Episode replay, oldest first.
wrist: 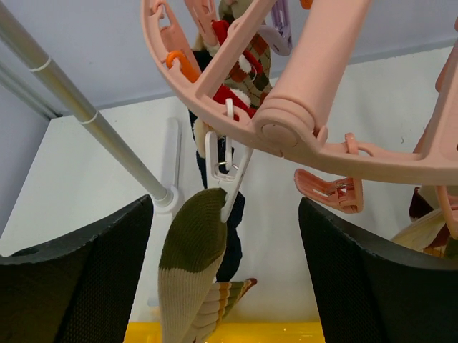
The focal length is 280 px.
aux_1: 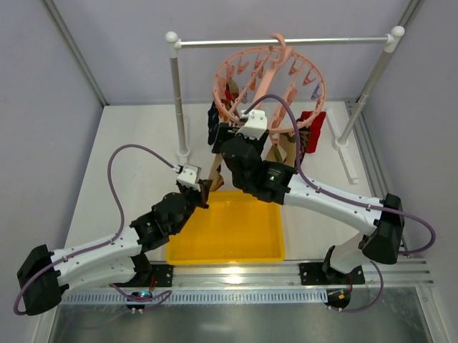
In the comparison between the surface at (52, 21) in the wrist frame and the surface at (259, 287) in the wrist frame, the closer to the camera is the surface at (259, 287) in the wrist frame.
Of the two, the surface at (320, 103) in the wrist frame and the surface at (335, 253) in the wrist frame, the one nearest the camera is the surface at (335, 253) in the wrist frame.
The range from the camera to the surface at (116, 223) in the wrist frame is 4.1 inches.
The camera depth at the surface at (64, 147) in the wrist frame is 26.7 inches.
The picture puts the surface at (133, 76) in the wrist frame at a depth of 25.7 inches.
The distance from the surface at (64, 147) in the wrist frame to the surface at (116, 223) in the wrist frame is 26.8 inches.
